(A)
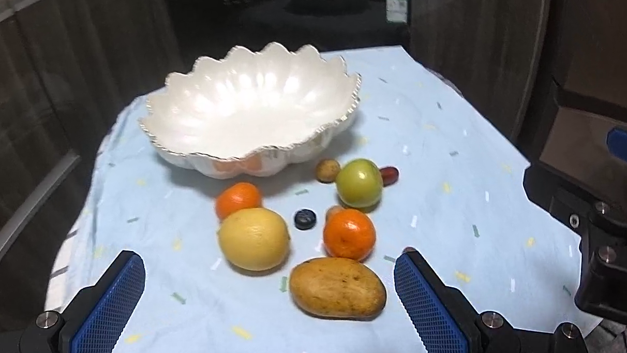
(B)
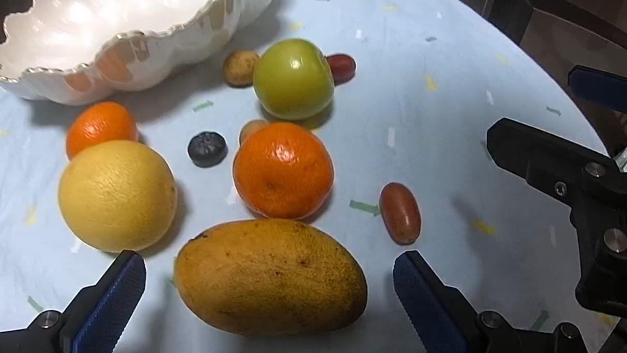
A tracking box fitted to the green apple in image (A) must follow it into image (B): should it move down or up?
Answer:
up
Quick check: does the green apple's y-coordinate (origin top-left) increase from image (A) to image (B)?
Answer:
no
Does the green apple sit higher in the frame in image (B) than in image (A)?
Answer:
yes
